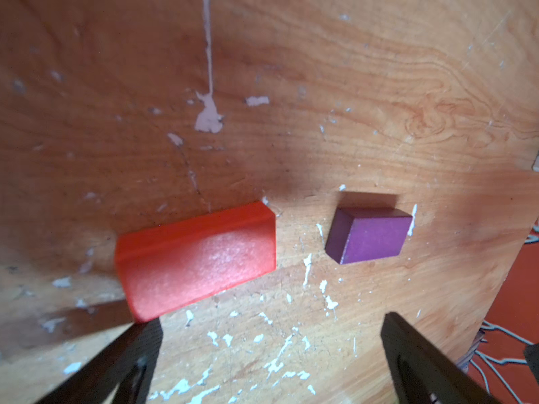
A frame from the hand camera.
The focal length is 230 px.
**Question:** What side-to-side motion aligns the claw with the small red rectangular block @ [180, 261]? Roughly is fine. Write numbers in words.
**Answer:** three centimetres left

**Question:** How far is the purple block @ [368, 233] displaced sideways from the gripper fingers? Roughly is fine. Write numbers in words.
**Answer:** six centimetres right

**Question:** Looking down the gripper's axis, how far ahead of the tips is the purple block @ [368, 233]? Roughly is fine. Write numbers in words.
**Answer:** five centimetres

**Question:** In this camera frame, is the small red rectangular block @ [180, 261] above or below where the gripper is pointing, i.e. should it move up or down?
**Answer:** up

